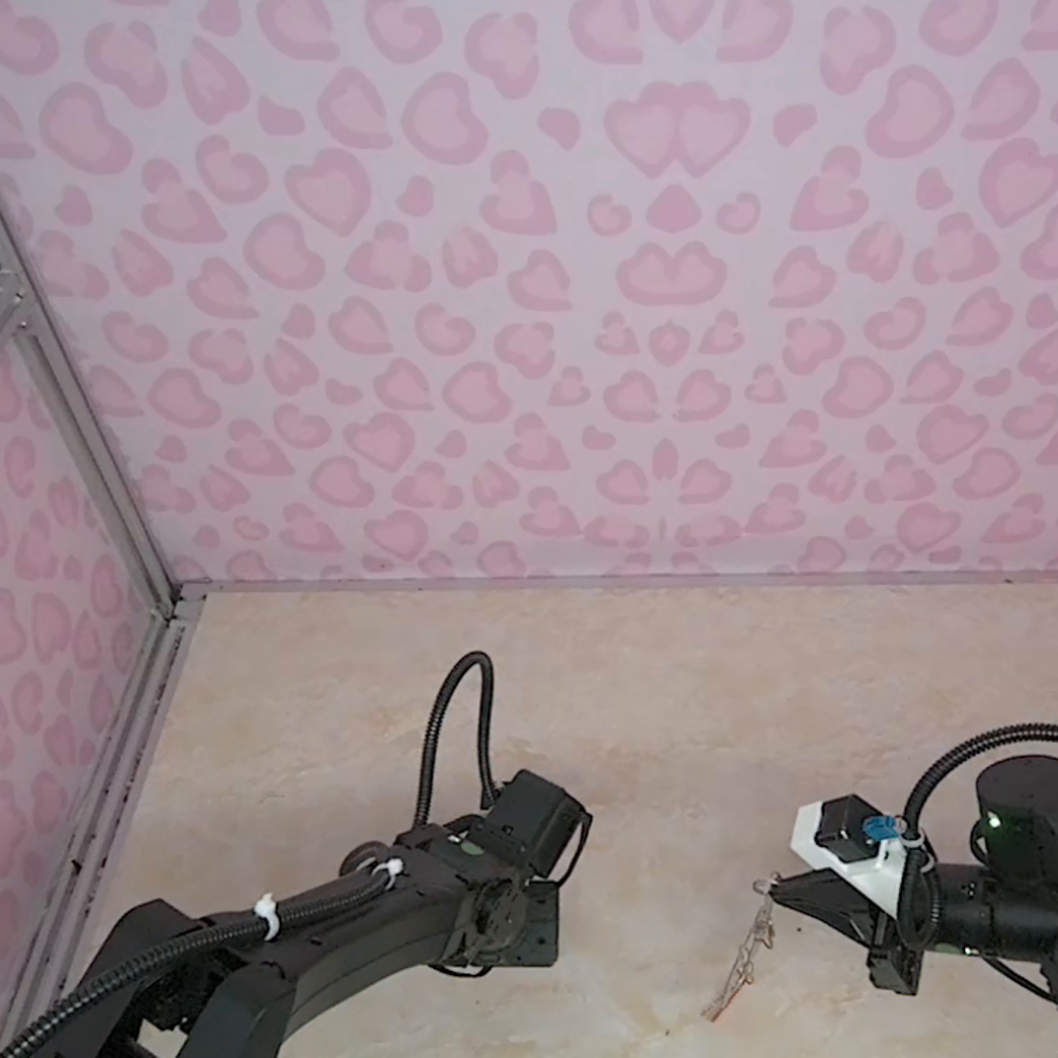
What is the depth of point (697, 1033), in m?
0.892
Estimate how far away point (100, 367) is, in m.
1.038
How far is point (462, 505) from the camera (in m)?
1.176
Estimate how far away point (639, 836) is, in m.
1.027
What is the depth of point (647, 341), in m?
1.028
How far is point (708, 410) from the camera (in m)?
1.088
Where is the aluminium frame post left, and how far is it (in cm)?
(159, 552), 121.3 cm
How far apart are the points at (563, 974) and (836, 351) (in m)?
0.650
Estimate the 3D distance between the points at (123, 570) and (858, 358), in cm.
83.4
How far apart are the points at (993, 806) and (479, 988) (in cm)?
50.7
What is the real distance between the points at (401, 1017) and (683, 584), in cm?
58.1
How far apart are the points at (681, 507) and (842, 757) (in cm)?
33.3
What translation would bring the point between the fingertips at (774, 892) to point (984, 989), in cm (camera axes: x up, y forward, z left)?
-5.2, -5.3, -12.9
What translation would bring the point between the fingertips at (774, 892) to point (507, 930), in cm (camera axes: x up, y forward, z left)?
-1.9, -3.2, 18.5
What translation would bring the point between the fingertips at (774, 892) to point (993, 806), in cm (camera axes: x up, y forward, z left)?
7.8, -14.0, -10.4
